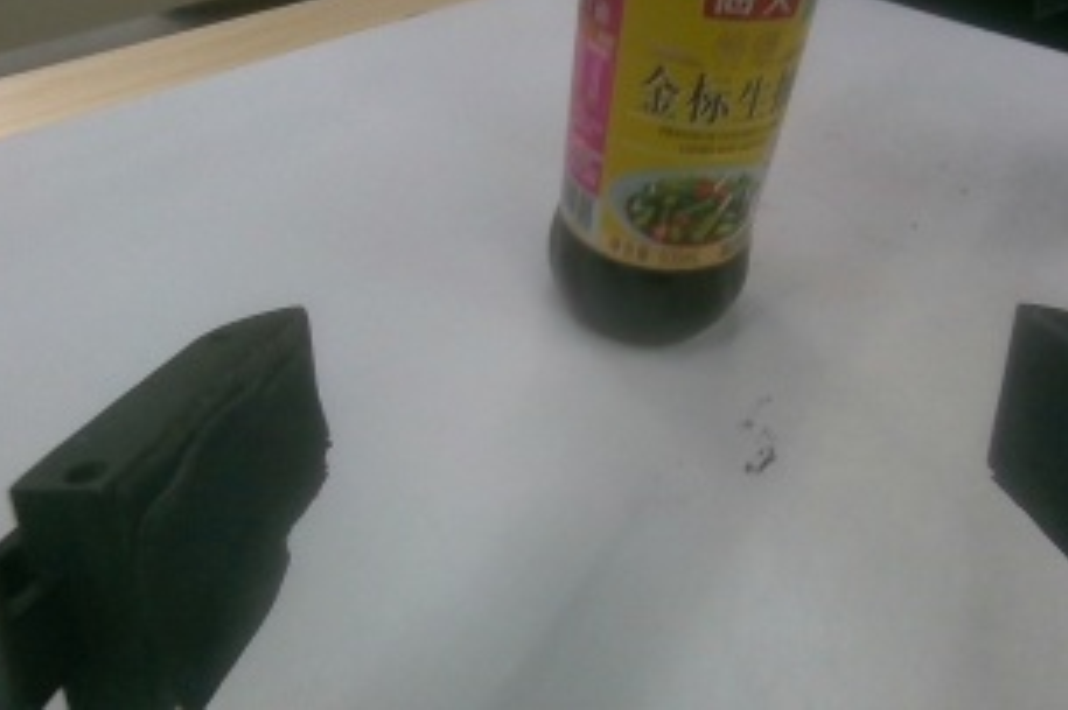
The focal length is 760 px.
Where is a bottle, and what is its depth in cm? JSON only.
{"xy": [688, 99], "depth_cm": 18.6}
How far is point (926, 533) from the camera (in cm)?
20.1
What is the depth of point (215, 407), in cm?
7.0
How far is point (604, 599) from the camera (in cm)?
17.8
